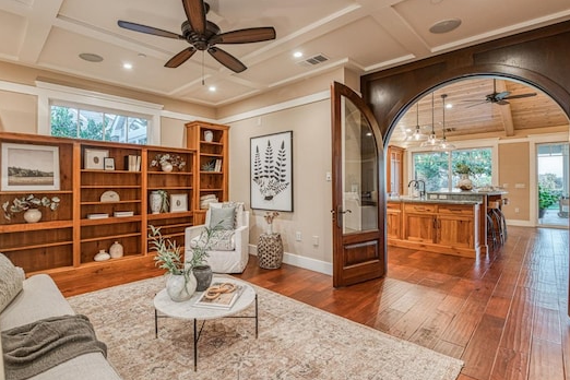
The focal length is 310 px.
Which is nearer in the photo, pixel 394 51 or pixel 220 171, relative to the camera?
pixel 394 51

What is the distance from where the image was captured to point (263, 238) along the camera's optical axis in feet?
14.6

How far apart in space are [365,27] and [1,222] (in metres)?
4.70

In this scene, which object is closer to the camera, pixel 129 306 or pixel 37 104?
pixel 129 306

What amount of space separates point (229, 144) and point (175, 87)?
140cm

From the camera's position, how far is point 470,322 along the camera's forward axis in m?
2.91

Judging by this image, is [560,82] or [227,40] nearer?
[227,40]

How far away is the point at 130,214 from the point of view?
435 centimetres

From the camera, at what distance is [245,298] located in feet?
7.52

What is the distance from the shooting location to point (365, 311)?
3053mm

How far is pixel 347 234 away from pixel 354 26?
225 centimetres

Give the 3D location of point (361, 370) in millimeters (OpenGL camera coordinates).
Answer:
(499, -1196, -2126)

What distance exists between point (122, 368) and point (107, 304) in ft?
3.92

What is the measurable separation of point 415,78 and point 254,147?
2526 mm

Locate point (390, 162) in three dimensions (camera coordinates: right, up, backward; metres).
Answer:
(3.26, 0.89, -9.87)

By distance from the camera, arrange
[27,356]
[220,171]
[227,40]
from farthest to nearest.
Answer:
1. [220,171]
2. [227,40]
3. [27,356]

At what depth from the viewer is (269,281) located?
3873 millimetres

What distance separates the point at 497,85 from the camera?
5.74 metres

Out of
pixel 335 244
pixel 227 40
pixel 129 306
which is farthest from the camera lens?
pixel 335 244

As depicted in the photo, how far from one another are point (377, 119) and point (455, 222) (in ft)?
7.73

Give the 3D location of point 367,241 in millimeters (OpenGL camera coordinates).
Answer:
(1018, -645, -3977)

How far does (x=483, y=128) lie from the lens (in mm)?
8838

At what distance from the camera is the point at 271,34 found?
244cm
